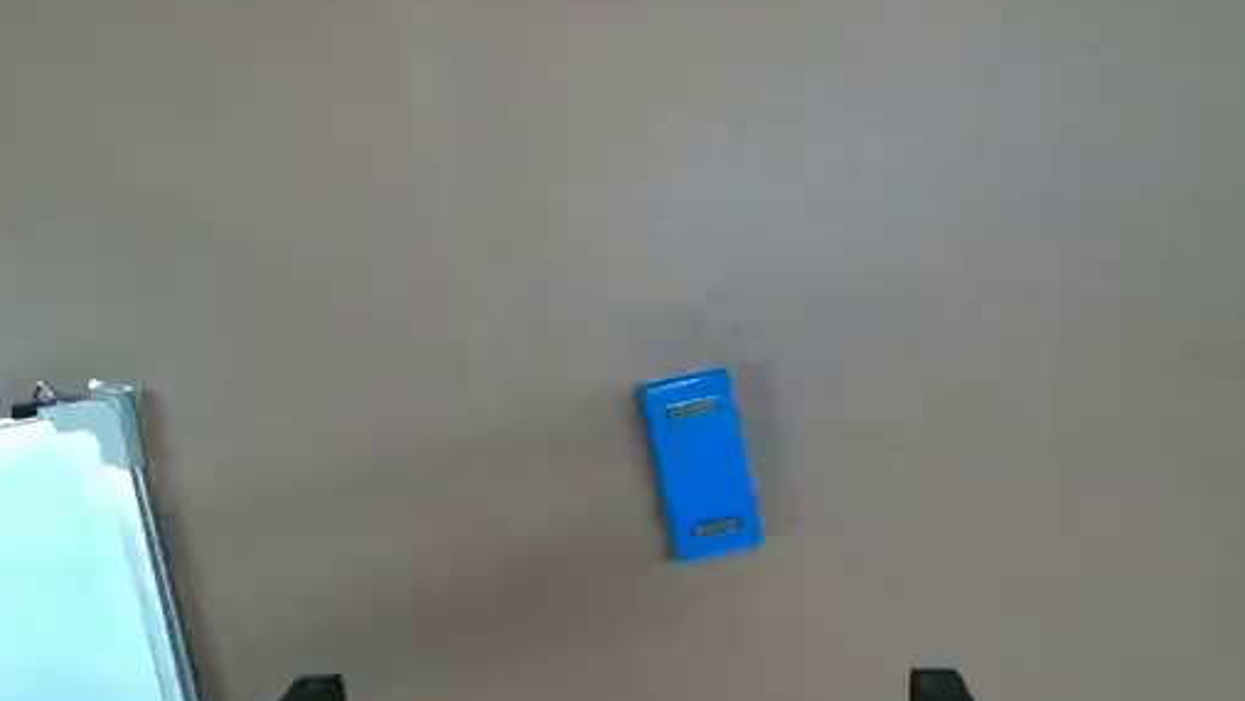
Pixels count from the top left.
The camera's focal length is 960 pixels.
The picture puts the eraser at a depth of 55.6 cm.
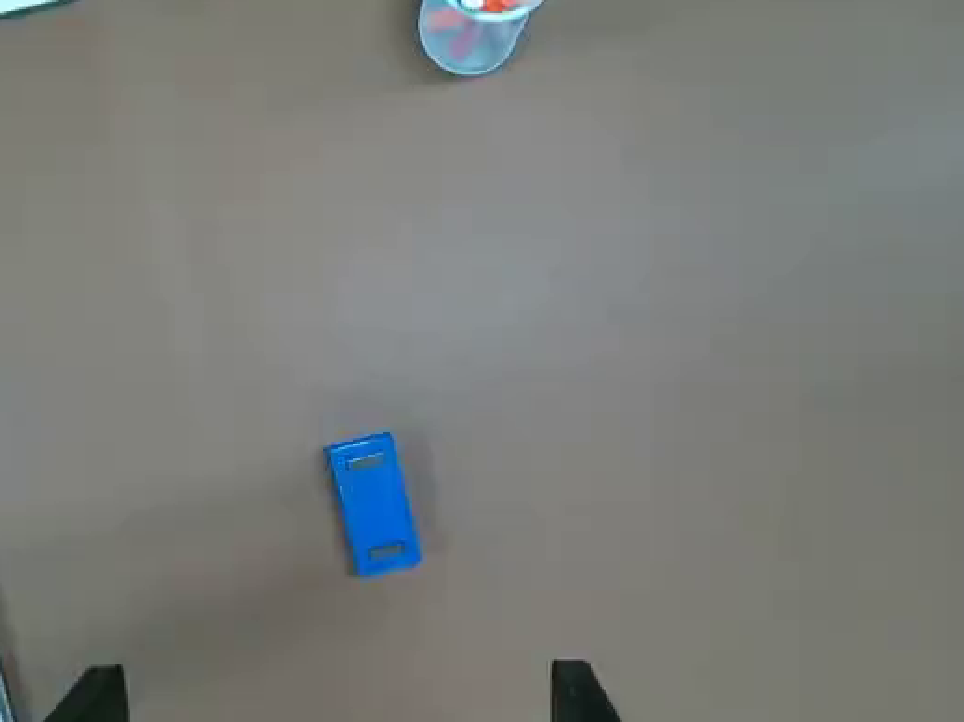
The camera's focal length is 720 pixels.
The picture puts the eraser at a depth of 56.4 cm.
